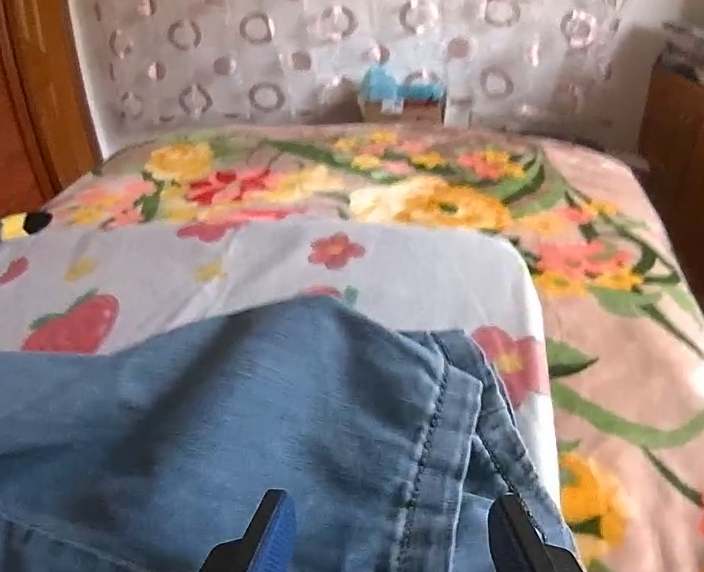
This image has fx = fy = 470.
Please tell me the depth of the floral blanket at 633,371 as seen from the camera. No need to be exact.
Its depth is about 54 cm.

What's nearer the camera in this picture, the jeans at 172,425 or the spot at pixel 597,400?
The jeans at 172,425, it seems.

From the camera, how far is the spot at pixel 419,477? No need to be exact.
That's 14 cm.

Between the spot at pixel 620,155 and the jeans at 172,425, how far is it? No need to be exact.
Roughly 205 cm.

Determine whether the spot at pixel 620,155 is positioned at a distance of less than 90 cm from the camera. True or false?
false

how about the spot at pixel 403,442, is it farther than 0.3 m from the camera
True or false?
false

